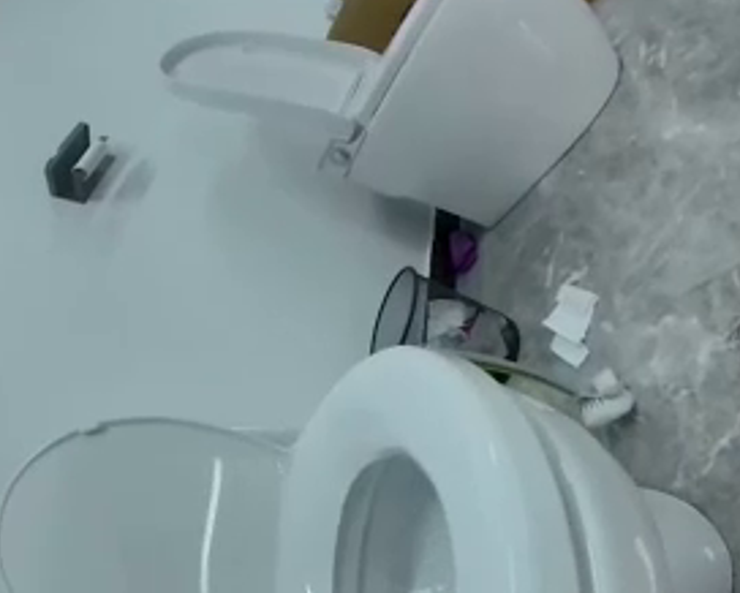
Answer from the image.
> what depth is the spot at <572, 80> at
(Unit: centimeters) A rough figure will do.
87 cm
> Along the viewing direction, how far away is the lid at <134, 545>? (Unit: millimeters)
487 mm
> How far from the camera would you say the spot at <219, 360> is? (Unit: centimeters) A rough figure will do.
97 cm
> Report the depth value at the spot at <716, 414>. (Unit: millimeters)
374 mm
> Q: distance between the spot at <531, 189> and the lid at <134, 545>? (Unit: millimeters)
1130 mm
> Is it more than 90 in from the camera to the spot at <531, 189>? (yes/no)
no
